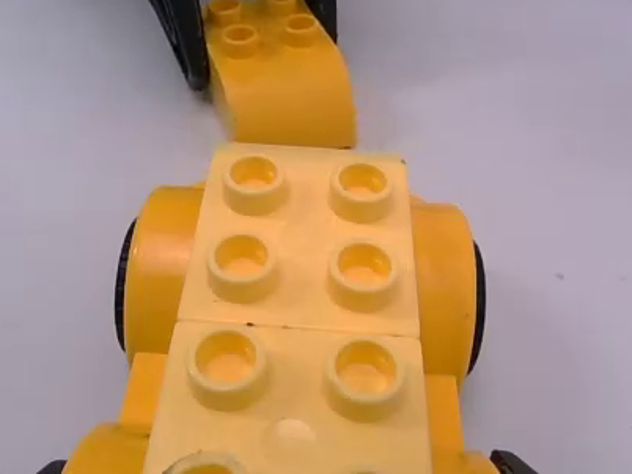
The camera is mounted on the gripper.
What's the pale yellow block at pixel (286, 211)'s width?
3.0 cm.
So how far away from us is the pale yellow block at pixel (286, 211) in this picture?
9.0 cm.
